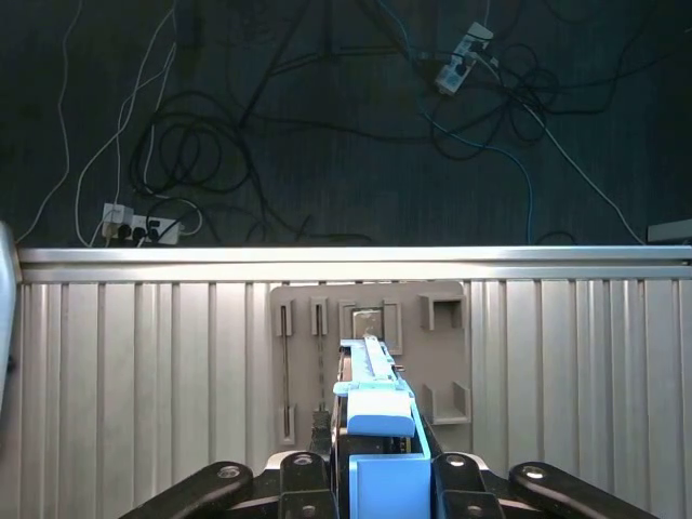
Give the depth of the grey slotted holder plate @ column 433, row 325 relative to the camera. 42.3 cm
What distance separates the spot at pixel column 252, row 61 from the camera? 129.2 cm
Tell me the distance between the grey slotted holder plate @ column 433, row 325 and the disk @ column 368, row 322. 6.8 cm
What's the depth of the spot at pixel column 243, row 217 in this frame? 128.3 cm
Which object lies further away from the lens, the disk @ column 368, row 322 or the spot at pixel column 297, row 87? the spot at pixel column 297, row 87
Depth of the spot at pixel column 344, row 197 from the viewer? 129.1 cm
